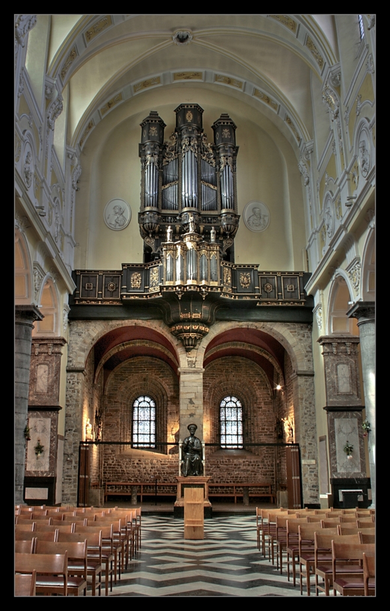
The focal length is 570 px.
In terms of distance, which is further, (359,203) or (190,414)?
(190,414)

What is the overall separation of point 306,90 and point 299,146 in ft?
5.78

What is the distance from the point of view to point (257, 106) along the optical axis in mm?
20812

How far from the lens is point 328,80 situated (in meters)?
14.3

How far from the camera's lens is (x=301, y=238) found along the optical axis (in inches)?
768

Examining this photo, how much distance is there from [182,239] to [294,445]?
288 inches

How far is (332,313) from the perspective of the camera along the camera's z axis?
1648cm

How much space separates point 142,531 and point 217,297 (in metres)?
7.02

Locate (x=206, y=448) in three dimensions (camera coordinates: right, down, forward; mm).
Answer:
(463, 5747, 22969)

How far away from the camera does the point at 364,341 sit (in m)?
12.2

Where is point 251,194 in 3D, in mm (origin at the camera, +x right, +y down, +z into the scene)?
(2047, -4023, 20766)

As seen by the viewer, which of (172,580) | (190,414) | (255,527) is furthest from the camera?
(190,414)

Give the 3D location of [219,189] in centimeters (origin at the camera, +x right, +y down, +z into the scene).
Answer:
(83, -386, 1912)

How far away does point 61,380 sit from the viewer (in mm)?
16766

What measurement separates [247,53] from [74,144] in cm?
635

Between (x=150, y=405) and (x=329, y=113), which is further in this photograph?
(x=150, y=405)

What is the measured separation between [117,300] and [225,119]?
7311 mm

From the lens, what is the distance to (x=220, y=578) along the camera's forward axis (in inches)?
288

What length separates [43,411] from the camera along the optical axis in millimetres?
16172

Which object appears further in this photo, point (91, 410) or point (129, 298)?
point (91, 410)

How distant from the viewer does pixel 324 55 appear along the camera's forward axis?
47.5ft

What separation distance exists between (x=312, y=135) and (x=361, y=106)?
19.6 feet

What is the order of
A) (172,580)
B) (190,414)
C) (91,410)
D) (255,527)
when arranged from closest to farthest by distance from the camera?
1. (172,580)
2. (255,527)
3. (190,414)
4. (91,410)
